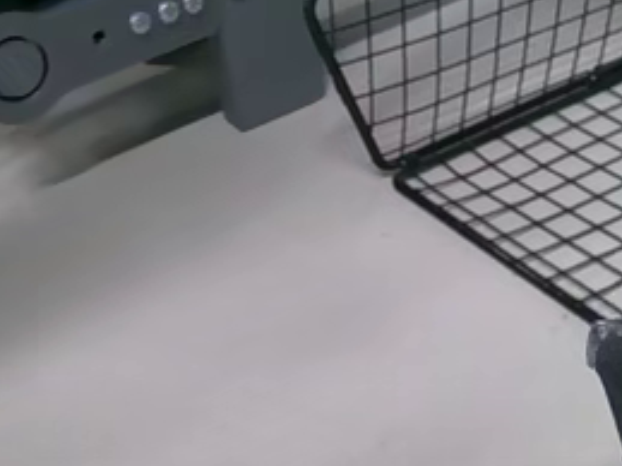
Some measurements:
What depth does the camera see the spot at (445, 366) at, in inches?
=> 10.0 inches.
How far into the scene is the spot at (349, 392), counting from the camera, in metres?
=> 0.249 metres.
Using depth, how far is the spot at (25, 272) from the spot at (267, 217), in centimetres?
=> 8.4 centimetres.
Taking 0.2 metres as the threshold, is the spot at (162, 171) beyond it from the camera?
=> Yes.
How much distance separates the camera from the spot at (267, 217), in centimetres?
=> 32.4 centimetres.
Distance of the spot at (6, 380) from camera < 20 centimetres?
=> No.
